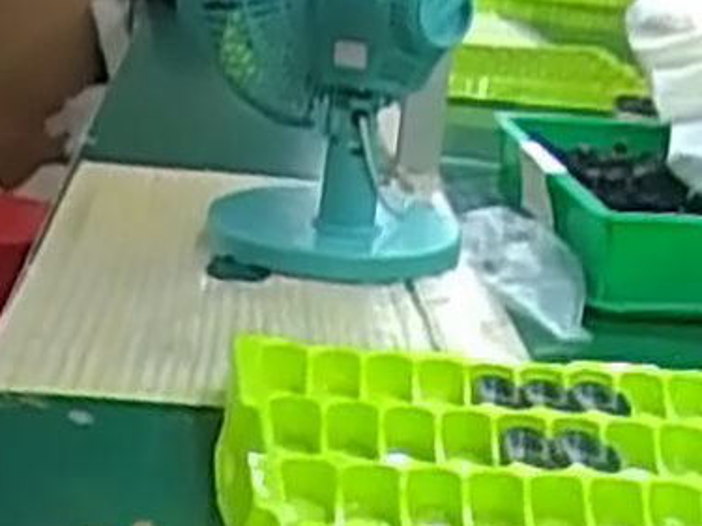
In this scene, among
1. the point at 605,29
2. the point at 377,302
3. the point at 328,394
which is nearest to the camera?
the point at 328,394

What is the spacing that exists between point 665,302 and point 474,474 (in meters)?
0.389

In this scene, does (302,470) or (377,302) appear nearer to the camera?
(302,470)

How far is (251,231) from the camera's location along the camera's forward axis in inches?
45.34

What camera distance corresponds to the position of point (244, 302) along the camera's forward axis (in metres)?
1.057

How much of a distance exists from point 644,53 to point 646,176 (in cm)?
10.1

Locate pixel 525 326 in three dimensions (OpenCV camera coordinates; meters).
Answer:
(0.126, 0.046, 1.069)

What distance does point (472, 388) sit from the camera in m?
0.850

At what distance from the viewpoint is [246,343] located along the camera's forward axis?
0.872 metres

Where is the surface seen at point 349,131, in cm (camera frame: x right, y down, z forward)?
(-0.1, -10.0, 113.9)

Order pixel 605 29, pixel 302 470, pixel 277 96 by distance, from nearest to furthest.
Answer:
1. pixel 302 470
2. pixel 277 96
3. pixel 605 29

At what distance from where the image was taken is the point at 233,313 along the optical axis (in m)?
1.052

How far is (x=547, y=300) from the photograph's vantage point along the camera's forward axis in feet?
3.545

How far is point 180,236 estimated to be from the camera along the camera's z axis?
1.245 m

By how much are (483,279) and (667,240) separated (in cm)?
13.5

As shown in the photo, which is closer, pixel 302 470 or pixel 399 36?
pixel 302 470

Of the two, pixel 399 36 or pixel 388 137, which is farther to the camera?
pixel 388 137

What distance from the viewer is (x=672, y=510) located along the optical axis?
2.439 feet

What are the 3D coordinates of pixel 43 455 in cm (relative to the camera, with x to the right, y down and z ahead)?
(-16.5, 10.4, 81.0)

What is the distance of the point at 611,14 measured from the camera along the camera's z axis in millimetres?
2562

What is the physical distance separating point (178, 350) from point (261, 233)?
0.673ft

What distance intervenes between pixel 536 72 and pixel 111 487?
4.207 feet

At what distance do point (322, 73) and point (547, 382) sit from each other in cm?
36.9
